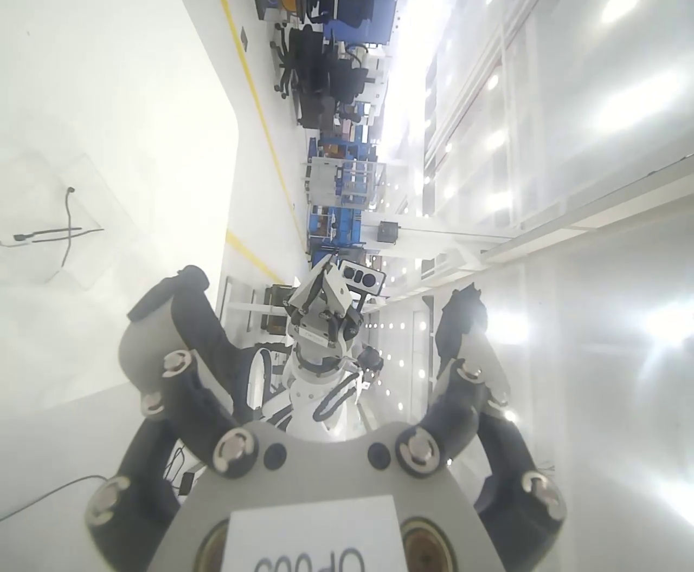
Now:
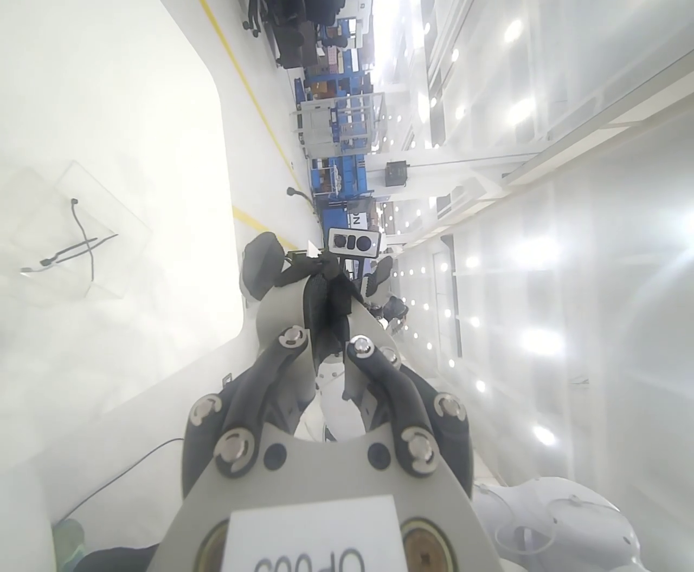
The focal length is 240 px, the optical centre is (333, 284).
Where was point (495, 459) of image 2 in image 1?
hidden
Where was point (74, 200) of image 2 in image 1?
[70, 189]
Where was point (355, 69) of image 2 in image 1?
[364, 141]
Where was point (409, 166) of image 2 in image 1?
[400, 227]
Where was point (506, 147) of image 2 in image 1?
[486, 227]
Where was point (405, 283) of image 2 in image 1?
[383, 336]
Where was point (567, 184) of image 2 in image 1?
[536, 269]
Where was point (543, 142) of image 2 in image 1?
[516, 230]
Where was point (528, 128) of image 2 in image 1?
[505, 216]
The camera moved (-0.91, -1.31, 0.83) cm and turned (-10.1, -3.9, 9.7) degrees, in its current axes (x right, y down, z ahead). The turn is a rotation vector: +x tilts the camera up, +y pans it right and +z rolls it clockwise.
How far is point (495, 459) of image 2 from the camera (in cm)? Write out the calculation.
Same point in image 1: hidden, so can't triangulate
Depth by eye ≈ 485.1 cm
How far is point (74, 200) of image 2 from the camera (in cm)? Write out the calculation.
Same point in image 1: (70, 189)
Lens distortion: small
Corrected for the turn = (70, 189) rotated by (10.1, 3.9, -9.7) degrees = (72, 192)
Shift in y = 192 - 200 = -8 px, too small to triangulate
Depth by eye ≈ 24.6 cm
